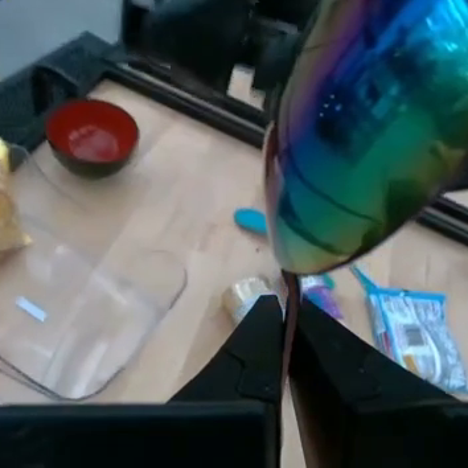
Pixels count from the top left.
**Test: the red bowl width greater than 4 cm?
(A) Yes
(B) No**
(A) Yes

